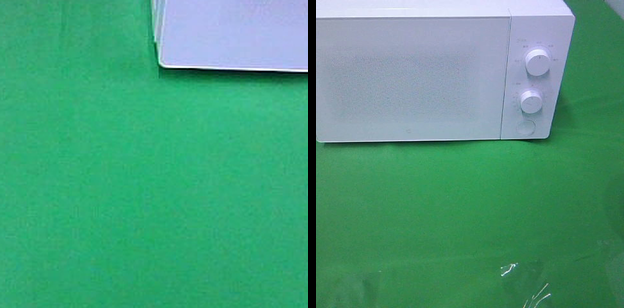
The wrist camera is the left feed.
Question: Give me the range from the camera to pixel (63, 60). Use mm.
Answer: about 343 mm

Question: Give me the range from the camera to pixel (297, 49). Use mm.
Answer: about 338 mm

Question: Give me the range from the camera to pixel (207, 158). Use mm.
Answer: about 306 mm

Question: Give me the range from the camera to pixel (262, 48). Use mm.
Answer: about 337 mm

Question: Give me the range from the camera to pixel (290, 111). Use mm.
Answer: about 330 mm

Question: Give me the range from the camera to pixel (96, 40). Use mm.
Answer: about 355 mm

